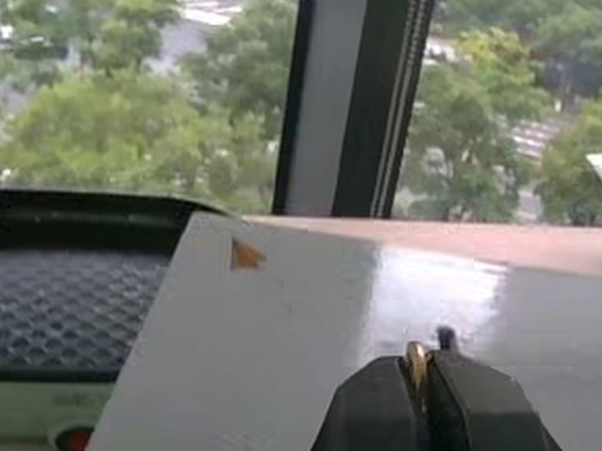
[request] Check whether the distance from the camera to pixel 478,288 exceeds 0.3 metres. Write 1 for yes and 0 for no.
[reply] 0
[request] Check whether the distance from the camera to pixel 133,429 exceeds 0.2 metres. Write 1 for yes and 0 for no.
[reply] 0
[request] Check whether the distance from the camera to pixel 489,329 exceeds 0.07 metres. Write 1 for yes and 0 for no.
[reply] 1
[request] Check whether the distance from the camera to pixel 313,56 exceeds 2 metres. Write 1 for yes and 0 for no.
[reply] 0
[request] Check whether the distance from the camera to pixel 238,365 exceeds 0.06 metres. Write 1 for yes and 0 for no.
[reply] 1
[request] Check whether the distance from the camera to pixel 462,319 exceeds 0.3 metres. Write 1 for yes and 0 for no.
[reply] 0
